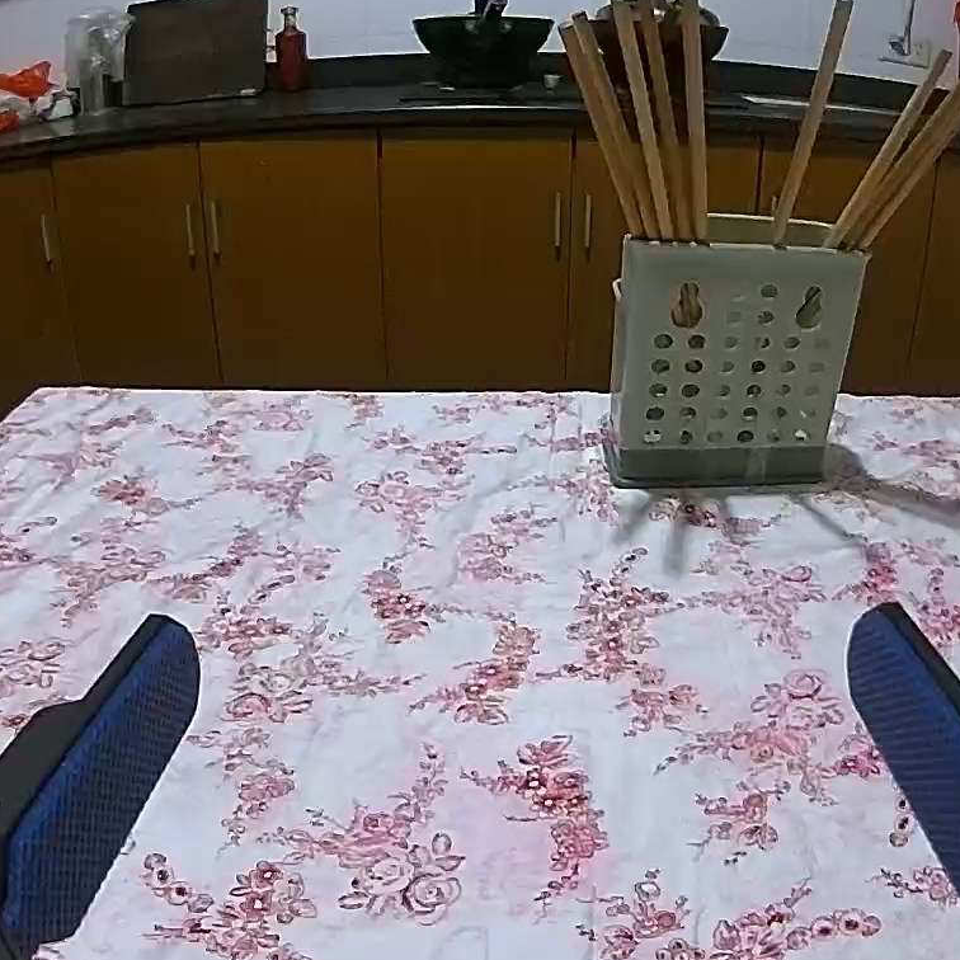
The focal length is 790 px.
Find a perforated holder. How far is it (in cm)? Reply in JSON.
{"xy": [734, 332], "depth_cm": 40.6}
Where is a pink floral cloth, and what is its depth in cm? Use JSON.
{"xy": [530, 859], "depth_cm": 22.4}
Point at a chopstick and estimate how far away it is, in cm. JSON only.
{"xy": [883, 160], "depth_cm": 35.0}
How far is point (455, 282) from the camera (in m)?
1.591
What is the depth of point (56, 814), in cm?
6.6
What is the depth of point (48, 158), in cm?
144.8
